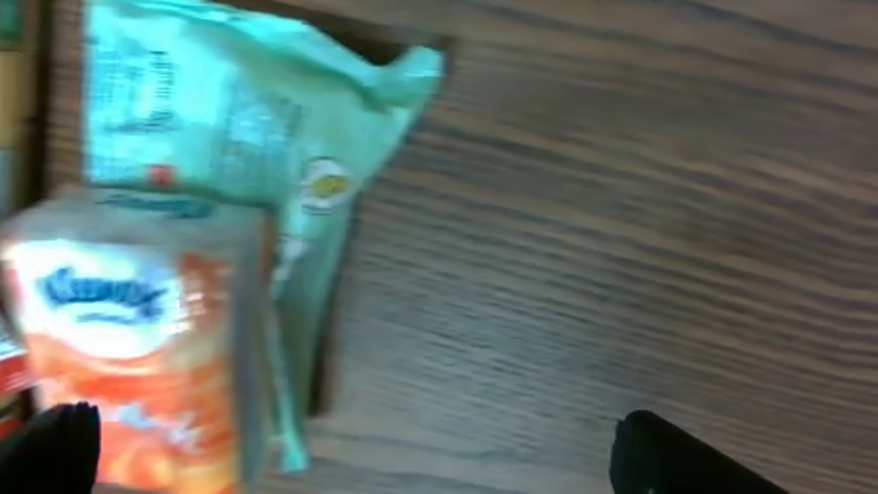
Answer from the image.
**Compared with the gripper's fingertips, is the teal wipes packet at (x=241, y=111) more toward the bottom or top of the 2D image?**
The teal wipes packet at (x=241, y=111) is closer to the top edge than the gripper's fingertips.

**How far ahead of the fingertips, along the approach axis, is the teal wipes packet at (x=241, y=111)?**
Roughly 5.5 centimetres ahead of the tips.

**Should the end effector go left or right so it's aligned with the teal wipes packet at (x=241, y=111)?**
I'd say left.

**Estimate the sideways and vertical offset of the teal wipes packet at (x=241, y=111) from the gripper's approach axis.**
You'd move 2.4 centimetres left and 3.7 centimetres up.

